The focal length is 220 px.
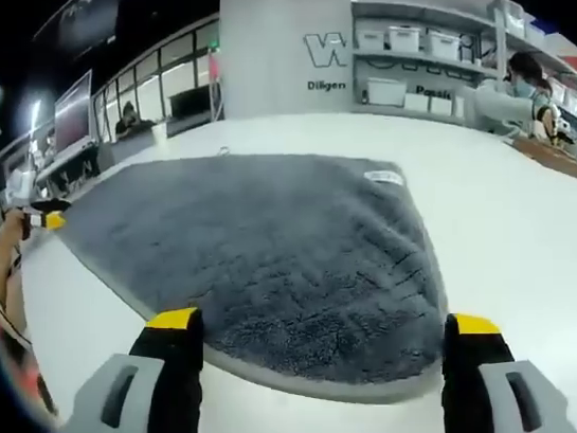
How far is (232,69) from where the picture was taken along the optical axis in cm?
238.8

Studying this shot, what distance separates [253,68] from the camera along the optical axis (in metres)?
2.37

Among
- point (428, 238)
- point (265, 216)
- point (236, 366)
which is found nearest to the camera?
point (236, 366)

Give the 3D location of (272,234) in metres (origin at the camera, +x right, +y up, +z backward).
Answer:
(-0.014, -0.016, -0.201)

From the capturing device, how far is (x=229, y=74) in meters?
2.43

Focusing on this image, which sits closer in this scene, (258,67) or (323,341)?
(323,341)

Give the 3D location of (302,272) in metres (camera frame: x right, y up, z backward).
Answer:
(0.009, -0.040, -0.158)

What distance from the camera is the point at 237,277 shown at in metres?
0.16

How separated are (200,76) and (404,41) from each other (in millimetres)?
3220

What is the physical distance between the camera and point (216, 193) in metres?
0.29

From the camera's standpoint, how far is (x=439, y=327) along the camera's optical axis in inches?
3.93

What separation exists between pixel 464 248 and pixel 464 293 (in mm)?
56

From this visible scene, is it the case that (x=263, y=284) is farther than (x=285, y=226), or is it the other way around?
(x=285, y=226)

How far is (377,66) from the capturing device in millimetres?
1962

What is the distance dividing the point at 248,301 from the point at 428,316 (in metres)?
0.12

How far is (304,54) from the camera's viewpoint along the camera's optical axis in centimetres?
216.6

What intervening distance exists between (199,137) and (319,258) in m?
0.79

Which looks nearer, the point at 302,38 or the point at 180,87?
the point at 302,38

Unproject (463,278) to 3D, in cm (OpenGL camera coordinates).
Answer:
(13.0, -4.9, -12.7)

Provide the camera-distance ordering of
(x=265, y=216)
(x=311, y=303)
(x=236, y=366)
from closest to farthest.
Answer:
(x=236, y=366) → (x=311, y=303) → (x=265, y=216)

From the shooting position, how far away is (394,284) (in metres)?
0.14

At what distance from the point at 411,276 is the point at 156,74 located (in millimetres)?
5064

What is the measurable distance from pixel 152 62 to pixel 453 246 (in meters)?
5.21
